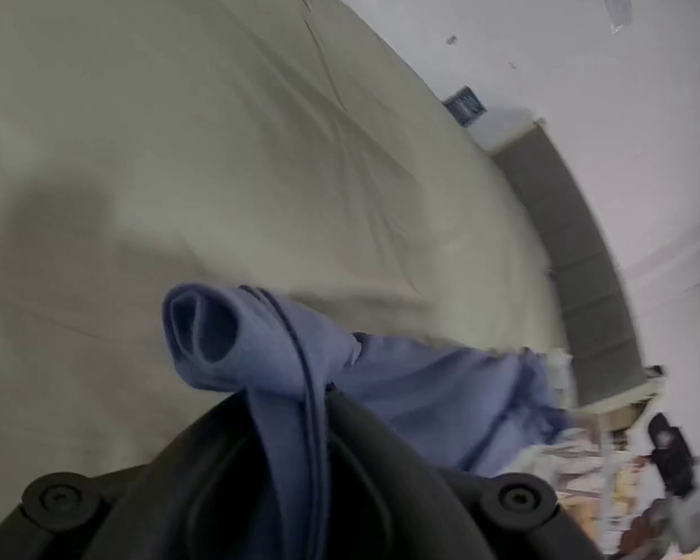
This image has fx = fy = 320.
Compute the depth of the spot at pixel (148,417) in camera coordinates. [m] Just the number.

0.109

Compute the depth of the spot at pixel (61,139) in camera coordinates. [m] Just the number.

0.097

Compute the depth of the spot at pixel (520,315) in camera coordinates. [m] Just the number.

0.754

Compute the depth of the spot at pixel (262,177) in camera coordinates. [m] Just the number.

0.202

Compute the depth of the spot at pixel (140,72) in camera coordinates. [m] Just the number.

0.138

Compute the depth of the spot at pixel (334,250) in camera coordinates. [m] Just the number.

0.241

